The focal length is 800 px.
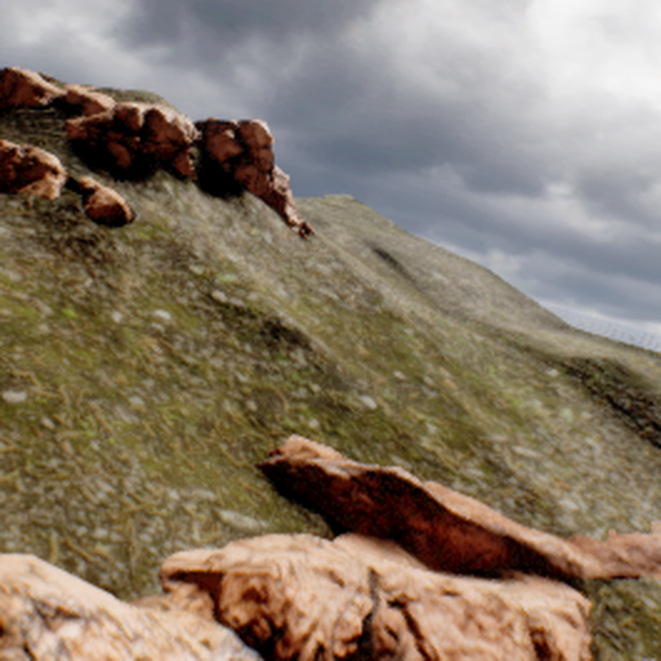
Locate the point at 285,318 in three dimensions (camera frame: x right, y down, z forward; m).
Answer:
(-3.20, -1.38, 58.68)

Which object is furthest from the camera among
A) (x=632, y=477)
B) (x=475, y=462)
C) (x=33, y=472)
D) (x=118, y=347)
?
(x=632, y=477)

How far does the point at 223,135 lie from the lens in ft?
246

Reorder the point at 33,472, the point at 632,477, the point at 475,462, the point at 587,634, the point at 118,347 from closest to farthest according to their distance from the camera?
the point at 33,472
the point at 587,634
the point at 118,347
the point at 475,462
the point at 632,477

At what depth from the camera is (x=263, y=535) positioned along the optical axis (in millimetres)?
40573

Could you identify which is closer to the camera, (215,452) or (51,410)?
(51,410)

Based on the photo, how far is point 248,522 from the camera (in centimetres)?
4074

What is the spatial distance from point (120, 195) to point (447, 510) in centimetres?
3381

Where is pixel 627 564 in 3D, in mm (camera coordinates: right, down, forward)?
(16999, 12636, 49908)

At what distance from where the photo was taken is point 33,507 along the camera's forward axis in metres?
34.5

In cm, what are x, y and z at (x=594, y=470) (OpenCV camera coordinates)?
(1908, 929, 6130)

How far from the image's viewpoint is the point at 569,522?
2058 inches

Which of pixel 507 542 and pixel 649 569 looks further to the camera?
pixel 649 569

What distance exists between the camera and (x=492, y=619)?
38.4m

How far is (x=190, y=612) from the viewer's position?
33.2 meters

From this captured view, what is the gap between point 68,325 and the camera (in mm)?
47270

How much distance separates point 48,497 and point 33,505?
774mm

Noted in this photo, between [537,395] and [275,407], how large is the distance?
27.6 metres

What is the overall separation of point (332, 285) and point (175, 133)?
1895cm

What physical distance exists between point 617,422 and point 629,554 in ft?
67.8

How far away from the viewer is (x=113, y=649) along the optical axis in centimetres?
2528

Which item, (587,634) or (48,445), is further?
(587,634)

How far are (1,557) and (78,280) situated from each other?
1110 inches
